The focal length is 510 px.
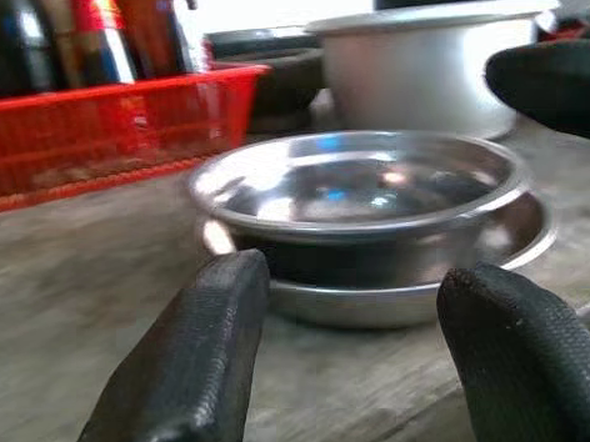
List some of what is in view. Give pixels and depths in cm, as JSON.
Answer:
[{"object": "shallow plate", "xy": [516, 236], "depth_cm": 22.3}]

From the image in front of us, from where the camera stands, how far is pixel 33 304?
0.248 metres

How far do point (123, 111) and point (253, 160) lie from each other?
0.585 ft

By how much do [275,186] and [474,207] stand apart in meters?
0.128

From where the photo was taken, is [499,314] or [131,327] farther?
[131,327]

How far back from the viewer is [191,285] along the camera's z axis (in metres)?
0.081

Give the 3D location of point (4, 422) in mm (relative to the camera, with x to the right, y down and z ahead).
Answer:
(-96, 67, 171)

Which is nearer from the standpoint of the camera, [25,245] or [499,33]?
[25,245]

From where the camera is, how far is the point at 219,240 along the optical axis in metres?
0.208

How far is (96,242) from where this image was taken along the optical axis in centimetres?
31.6

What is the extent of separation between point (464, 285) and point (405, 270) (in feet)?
0.289

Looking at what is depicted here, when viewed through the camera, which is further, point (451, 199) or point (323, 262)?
point (451, 199)

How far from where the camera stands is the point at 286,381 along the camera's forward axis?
176mm

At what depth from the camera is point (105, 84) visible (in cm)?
41.8

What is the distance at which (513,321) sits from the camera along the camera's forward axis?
0.229 ft

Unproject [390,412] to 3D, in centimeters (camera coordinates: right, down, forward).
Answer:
(3.1, 6.1, 15.9)

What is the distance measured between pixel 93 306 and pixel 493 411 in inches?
8.24

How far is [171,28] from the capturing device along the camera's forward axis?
16.94 inches
